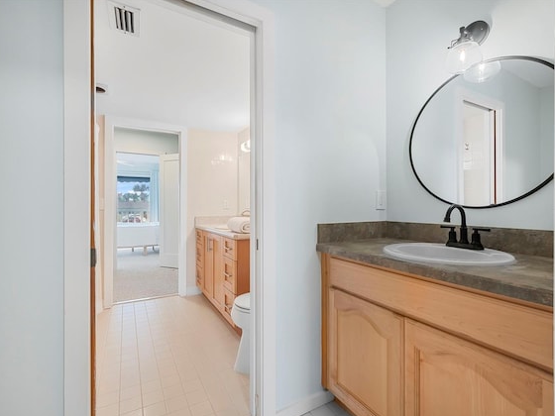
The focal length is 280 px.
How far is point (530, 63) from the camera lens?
1257 mm

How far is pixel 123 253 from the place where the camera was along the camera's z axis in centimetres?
673

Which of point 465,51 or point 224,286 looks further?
point 224,286

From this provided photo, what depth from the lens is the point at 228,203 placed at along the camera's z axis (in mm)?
3952

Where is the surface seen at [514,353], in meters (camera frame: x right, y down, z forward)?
(0.68, 0.41, 0.80)

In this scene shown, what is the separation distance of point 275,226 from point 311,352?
0.74 m

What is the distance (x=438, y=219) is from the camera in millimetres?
1584

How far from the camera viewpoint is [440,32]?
5.18 feet

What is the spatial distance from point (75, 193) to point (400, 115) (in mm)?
1781

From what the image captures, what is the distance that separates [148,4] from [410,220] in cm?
193

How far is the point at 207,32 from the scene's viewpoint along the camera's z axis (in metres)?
1.74

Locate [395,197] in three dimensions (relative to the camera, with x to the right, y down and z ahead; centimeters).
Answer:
(77, -7, 181)

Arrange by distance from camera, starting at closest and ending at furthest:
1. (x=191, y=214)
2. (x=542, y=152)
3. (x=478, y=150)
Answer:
1. (x=542, y=152)
2. (x=478, y=150)
3. (x=191, y=214)

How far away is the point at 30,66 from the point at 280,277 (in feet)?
4.21

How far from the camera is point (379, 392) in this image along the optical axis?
1.21 meters

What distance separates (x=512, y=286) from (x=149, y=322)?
9.28ft

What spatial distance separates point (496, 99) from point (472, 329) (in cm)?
113

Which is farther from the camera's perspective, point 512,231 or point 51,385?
point 512,231

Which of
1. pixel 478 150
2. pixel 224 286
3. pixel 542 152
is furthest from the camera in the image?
pixel 224 286

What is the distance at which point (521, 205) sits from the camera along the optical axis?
1276 millimetres

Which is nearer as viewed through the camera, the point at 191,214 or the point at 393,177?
the point at 393,177

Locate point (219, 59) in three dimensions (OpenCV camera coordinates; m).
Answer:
(-0.43, -1.10, 2.07)

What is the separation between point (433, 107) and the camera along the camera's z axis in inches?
63.7
